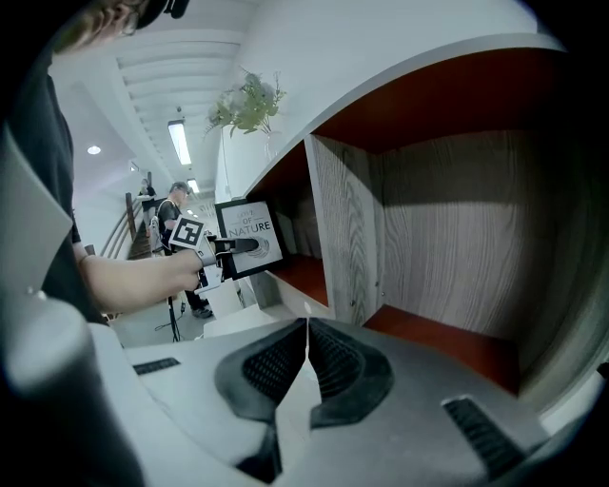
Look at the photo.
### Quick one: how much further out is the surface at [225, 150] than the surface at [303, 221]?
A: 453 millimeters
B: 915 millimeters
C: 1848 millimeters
B

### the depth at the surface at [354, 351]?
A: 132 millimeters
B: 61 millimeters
B

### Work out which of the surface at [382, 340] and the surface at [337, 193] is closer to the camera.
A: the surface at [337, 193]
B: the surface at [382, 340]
B

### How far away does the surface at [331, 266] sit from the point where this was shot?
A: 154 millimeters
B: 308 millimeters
A

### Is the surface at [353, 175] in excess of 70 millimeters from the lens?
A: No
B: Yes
B

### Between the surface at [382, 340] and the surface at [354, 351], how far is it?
19 millimeters

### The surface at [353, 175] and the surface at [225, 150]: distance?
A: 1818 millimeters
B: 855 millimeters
A

